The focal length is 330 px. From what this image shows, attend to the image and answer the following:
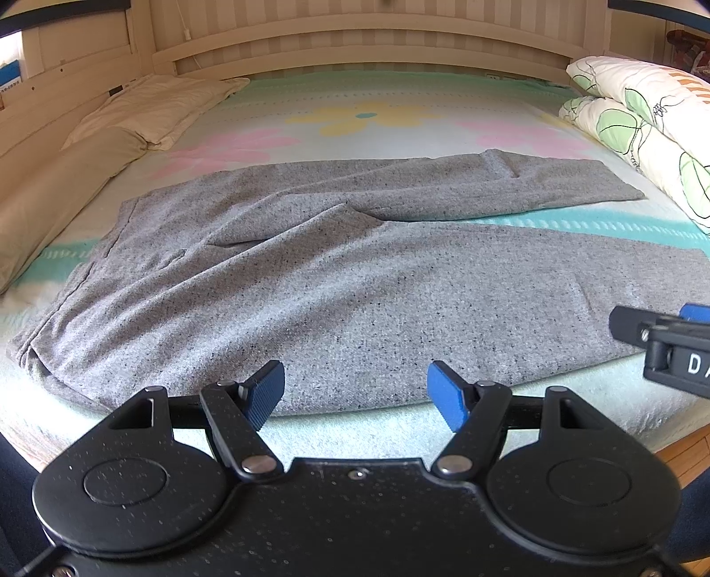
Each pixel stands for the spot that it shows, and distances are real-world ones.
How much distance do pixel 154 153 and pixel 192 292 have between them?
59.4cm

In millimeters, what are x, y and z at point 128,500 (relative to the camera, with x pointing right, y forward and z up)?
(-44, 41, -39)

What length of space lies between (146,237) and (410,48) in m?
1.188

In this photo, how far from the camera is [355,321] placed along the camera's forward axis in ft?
0.803

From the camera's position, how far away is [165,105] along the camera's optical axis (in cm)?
72.6

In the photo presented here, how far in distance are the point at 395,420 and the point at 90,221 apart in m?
0.572

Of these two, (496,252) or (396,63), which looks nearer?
(496,252)

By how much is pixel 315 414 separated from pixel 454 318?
0.401ft

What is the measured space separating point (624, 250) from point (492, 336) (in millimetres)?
236

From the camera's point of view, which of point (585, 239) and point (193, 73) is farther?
point (193, 73)

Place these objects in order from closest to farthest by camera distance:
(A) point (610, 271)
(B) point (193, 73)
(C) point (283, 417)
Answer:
(C) point (283, 417) → (A) point (610, 271) → (B) point (193, 73)

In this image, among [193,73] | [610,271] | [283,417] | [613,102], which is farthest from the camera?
[193,73]

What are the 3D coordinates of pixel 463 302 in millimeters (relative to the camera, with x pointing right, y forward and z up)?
(79, 254, -10)

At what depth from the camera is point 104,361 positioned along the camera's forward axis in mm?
213

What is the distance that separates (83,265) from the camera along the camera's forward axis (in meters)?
0.295

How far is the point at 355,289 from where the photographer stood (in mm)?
263

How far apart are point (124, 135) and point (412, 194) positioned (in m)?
0.728

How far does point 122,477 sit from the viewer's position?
1.81 inches

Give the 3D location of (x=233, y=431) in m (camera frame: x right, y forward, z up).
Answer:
(-0.031, 0.071, -0.034)

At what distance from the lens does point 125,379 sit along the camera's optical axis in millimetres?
201

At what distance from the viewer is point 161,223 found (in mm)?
342

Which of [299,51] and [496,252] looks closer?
[496,252]

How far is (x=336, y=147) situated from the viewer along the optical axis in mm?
529
